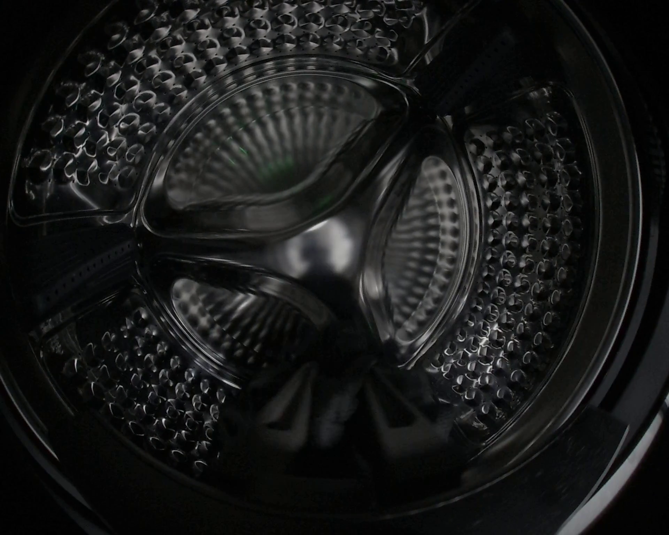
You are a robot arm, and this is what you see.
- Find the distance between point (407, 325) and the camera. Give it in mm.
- 277 mm from the camera.
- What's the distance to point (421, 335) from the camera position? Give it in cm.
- Roughly 27.8 cm from the viewpoint.
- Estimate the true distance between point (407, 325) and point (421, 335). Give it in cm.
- About 3.4 cm apart.
